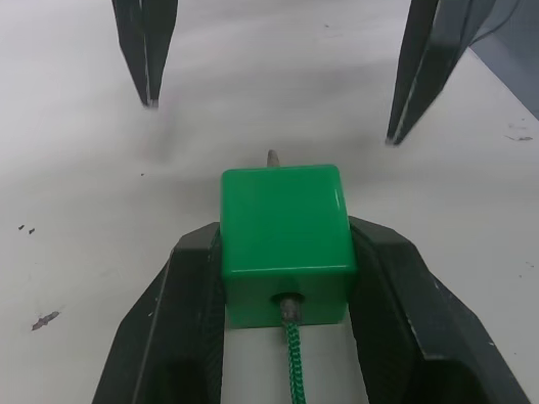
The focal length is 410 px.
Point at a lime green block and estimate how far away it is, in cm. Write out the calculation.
Position in the image: (284, 225)
Endpoints: (222, 249), (350, 243)
Size in pixels = √((350 − 222)² + (249 − 243)²) = 128 px
Real size ≈ 2.6 cm
Distance = focal length × real size ÷ size in pixels = 410 × 2.6 ÷ 128 = 8.3 cm
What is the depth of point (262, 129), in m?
0.148
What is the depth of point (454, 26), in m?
0.095
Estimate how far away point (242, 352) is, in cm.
9.8
